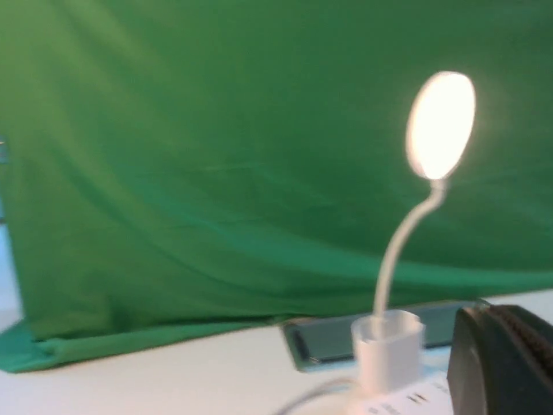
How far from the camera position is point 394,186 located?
648mm

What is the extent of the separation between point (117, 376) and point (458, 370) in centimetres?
56.8

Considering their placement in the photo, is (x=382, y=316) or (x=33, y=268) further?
(x=33, y=268)

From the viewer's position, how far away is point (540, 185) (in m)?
0.668

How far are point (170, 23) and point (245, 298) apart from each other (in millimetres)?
339

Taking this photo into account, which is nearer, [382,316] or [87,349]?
[382,316]

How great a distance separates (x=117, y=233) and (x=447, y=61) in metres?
0.441

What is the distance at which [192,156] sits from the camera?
24.25 inches

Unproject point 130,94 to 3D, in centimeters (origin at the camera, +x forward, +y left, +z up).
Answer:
(59.1, 16.3, 12.6)

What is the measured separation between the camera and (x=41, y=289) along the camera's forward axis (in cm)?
64.9

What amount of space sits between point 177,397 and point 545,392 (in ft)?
1.752

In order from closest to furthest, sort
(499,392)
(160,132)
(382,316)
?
(499,392) < (382,316) < (160,132)

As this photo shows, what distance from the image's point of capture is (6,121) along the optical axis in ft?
1.933

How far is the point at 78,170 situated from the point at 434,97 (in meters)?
0.412

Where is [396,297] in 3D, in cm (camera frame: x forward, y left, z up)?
(68.5, -15.9, -11.9)

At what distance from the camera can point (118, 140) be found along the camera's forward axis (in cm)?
60.5

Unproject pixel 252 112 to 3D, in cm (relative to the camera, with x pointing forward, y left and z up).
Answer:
(60.6, 2.8, 11.0)

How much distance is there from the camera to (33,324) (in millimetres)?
662

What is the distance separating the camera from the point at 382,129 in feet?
2.052

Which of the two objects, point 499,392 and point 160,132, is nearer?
point 499,392

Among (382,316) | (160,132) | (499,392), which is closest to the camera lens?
(499,392)

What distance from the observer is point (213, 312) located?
2.208 feet

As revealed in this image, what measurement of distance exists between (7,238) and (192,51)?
314 millimetres
